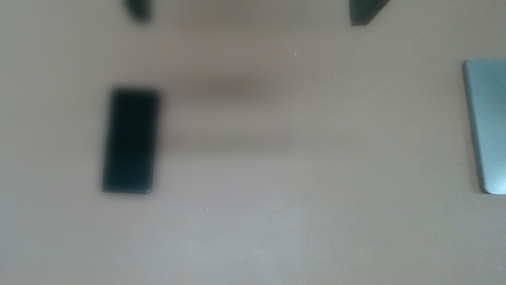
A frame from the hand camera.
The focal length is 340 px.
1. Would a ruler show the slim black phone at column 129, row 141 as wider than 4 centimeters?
yes
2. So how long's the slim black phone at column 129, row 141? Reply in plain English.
I make the slim black phone at column 129, row 141 about 15.8 centimeters.
